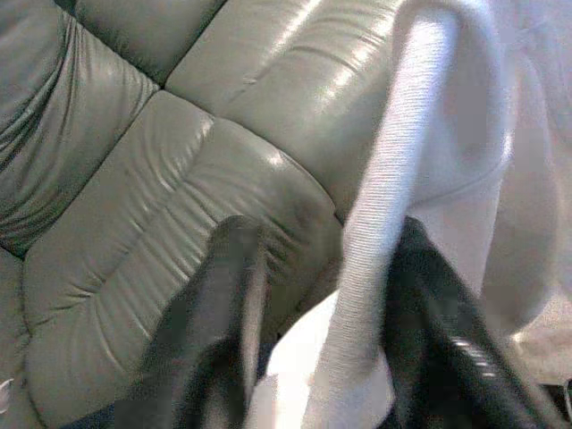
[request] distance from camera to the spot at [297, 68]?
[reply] 0.595m
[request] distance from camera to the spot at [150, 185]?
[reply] 0.653m
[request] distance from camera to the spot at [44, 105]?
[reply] 0.719m
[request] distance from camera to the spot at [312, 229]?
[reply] 0.578m
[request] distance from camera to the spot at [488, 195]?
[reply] 0.100m
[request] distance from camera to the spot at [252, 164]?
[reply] 0.544m
